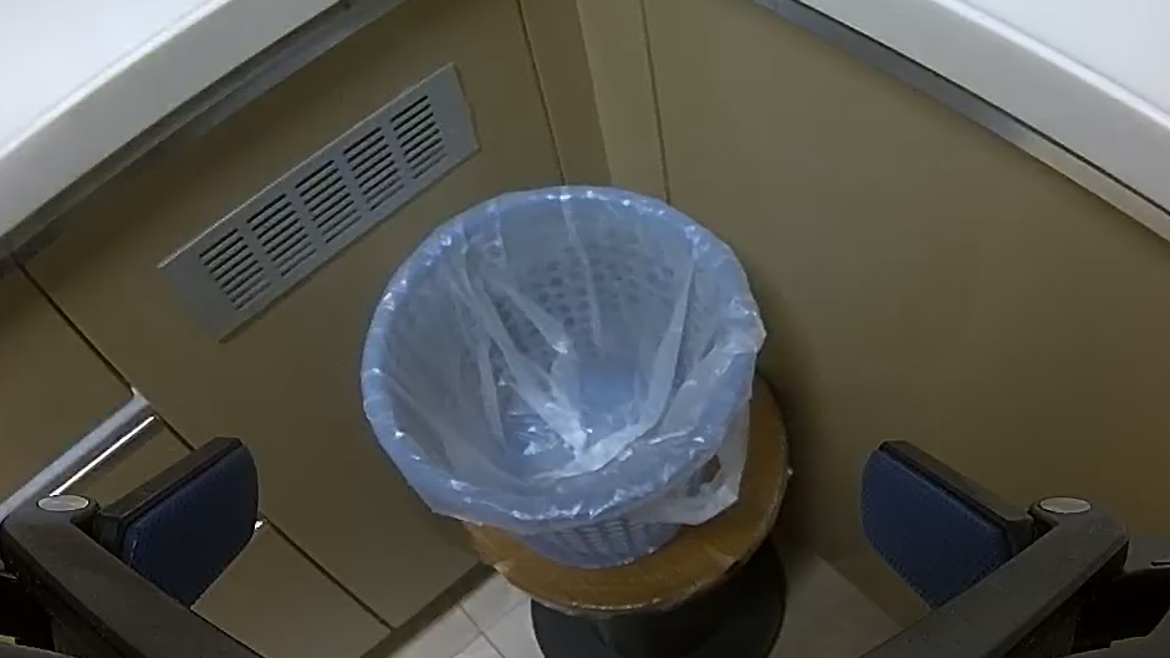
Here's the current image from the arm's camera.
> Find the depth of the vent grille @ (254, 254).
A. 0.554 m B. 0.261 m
A.
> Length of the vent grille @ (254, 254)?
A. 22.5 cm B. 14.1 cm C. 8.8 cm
A.
